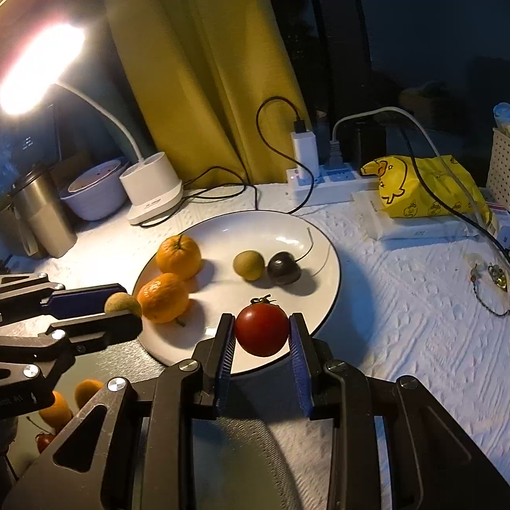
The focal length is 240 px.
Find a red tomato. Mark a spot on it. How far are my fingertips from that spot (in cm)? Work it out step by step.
Where the fingertips would meet: pixel (262, 323), depth ~ 12.9 cm
Red tomato: pixel (261, 328), depth ~ 10.8 cm
Forward = object depth - fingertip depth = 10.8 - 12.9 = -2.1 cm
Right of the fingertips ~ -0.1 cm
Down from the fingertips ~ -0.3 cm
Total distance = sqrt(forward**2 + right**2 + down**2) = sqrt((-2.1)**2 + (-0.1)**2 + (-0.3)**2) = 2.1 cm
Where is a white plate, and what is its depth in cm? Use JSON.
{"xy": [217, 291], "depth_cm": 20.9}
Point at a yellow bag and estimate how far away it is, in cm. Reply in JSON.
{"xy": [405, 199], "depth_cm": 19.6}
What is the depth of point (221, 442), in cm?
11.6
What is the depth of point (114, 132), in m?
0.315
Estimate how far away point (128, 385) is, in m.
0.063
